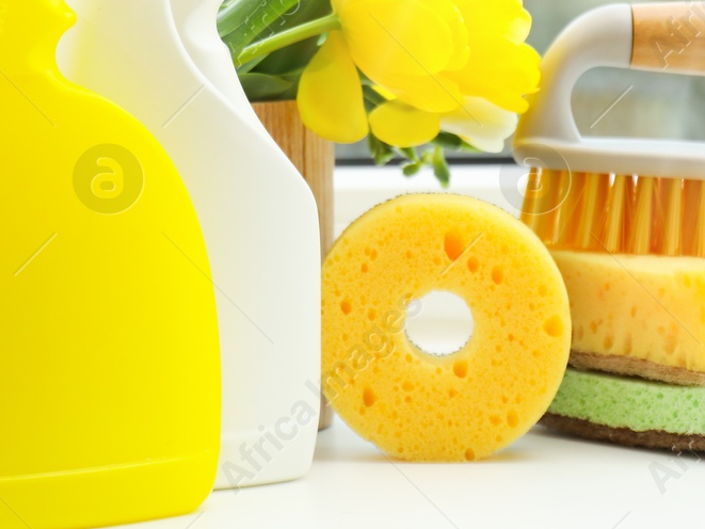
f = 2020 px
> What's the depth to the stacked sponge at (697, 352)? (Unit: cm)
The stacked sponge at (697, 352) sits about 66.5 centimeters away.
> Find the true width of the round sponge at (463, 378). (Unit: cm)
8.9 centimeters or so.
> Estimate the real-world distance between the stacked sponge at (697, 352) and the round sponge at (463, 378). (Unit: cm)
approx 7.7 centimeters
